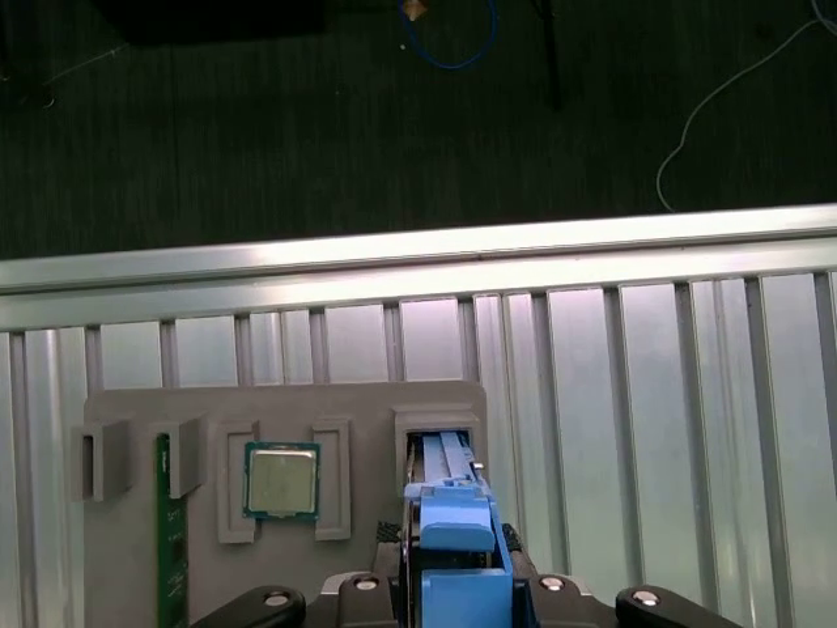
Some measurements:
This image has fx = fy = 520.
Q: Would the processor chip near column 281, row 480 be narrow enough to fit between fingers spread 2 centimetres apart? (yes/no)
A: no
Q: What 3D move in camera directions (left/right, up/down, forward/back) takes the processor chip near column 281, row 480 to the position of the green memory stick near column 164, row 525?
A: left: 5.4 centimetres; down: 1.9 centimetres; back: 0.9 centimetres
